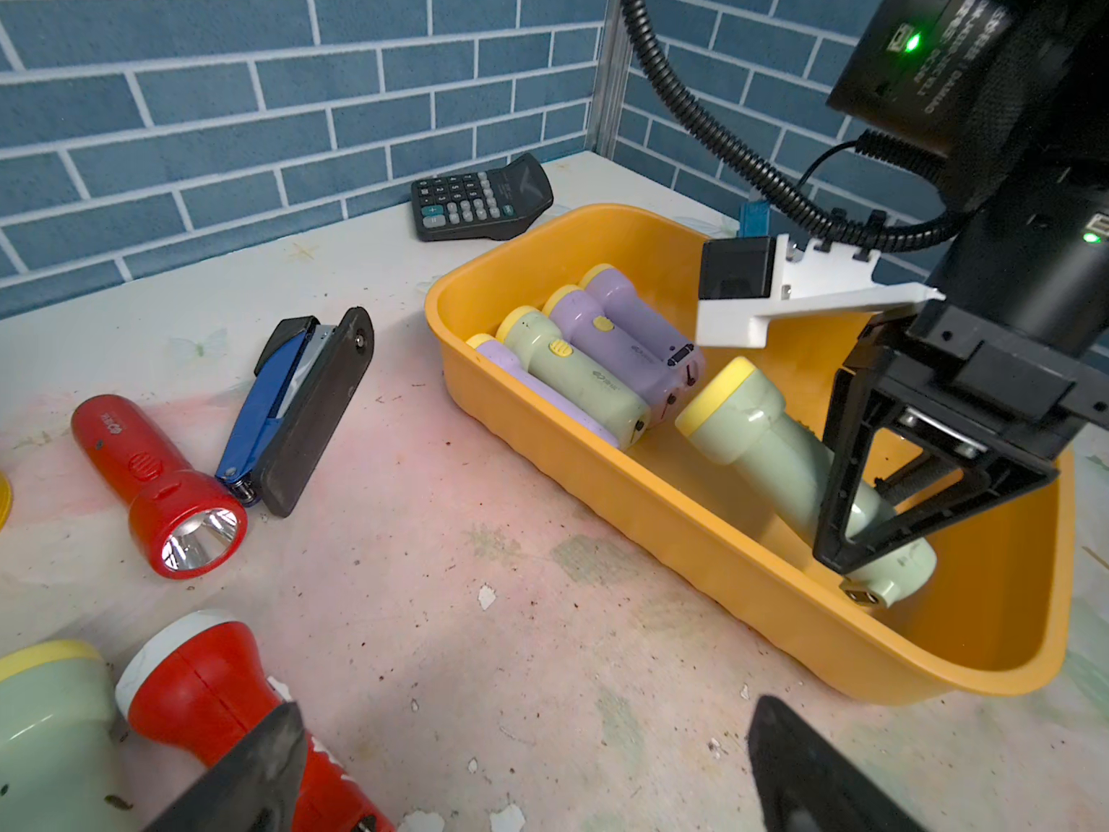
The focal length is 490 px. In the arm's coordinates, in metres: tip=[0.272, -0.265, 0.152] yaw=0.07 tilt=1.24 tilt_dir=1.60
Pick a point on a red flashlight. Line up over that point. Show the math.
Red flashlight: at (188, 520)
Where the gripper would land: (489, 824)
Offset right in the picture ≈ -0.150 m
Offset up in the picture ≈ 0.104 m
Picture right, in the arm's axes = (cos(yaw), sin(yaw)) = (cos(0.07), sin(0.07)) = (0.998, 0.070)
Picture up, in the arm's axes = (-sin(yaw), cos(yaw)) = (-0.070, 0.998)
Move = offset right * picture right + offset up * picture up = -0.150 * (0.998, 0.070) + 0.104 * (-0.070, 0.998) = (-0.157, 0.093) m
Goal = tip + move = (0.272, -0.265) + (-0.157, 0.093) = (0.115, -0.172) m
Distance to move = sqrt((-0.157)^2 + 0.093^2) = 0.182 m
Lined up already (within 0.02 m)? 0.182 >= 0.02, so no
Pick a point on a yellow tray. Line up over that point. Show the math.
Yellow tray: at (977, 635)
Where the gripper would land: (489, 824)
Offset right in the picture ≈ 0.228 m
Offset up in the picture ≈ 0.063 m
Picture right, in the arm's axes = (cos(yaw), sin(yaw)) = (cos(0.07), sin(0.07)) = (0.998, 0.070)
Picture up, in the arm's axes = (-sin(yaw), cos(yaw)) = (-0.070, 0.998)
Move = offset right * picture right + offset up * picture up = 0.228 * (0.998, 0.070) + 0.063 * (-0.070, 0.998) = (0.223, 0.079) m
Goal = tip + move = (0.272, -0.265) + (0.223, 0.079) = (0.495, -0.186) m
Distance to move = sqrt(0.223^2 + 0.079^2) = 0.237 m
Lined up already (within 0.02 m)? 0.237 >= 0.02, so no
